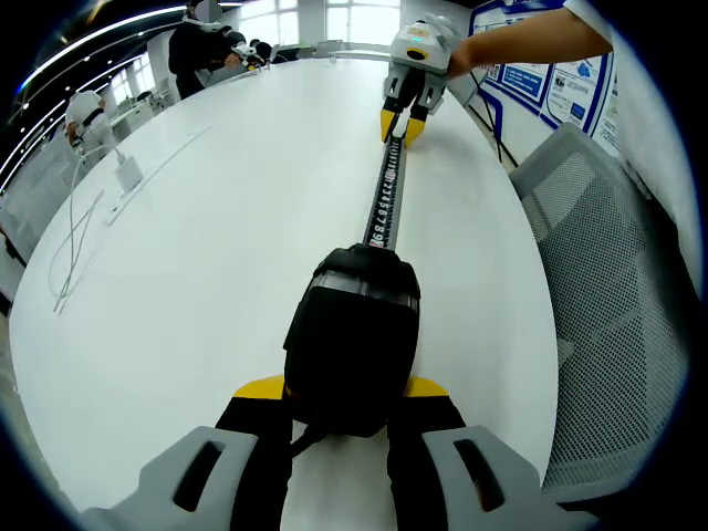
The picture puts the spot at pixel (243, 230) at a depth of 20 cm.
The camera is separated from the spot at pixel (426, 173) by 27 cm.
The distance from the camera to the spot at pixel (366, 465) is 10 cm.
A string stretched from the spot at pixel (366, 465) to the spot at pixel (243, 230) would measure 21 cm.
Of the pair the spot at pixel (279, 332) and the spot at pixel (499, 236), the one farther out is the spot at pixel (499, 236).
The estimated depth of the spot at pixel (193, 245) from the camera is 19 cm.
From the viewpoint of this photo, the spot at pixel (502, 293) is 17 cm away.
